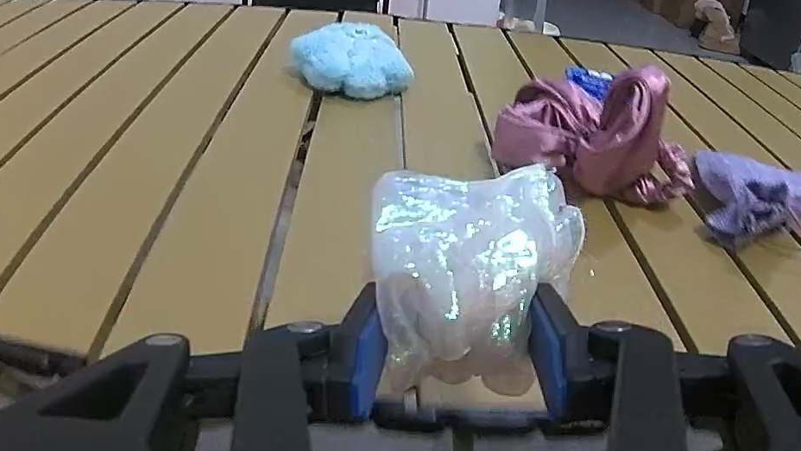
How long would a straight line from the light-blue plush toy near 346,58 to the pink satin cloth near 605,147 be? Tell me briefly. approx 22.6 cm
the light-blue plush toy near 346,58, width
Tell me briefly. 8.9 cm
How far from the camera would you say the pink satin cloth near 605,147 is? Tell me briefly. The depth is 33.3 cm.
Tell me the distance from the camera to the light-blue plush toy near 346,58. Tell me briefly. Estimated at 47.5 cm.
